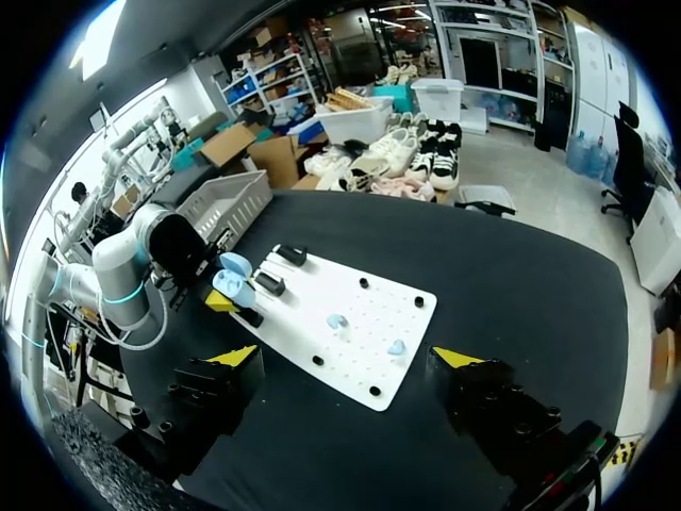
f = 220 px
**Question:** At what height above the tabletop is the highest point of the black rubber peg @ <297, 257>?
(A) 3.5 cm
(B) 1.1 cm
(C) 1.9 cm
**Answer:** A

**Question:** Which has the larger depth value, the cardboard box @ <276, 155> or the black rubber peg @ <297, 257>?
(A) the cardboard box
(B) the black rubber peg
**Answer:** A

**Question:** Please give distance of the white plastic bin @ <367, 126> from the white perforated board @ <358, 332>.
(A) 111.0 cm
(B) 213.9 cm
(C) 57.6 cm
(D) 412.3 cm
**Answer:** A

